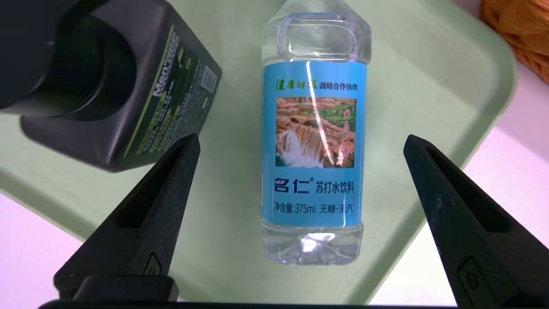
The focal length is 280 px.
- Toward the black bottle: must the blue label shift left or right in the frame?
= left
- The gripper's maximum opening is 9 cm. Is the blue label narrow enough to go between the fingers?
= Yes.
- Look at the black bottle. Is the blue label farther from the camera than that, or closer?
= farther
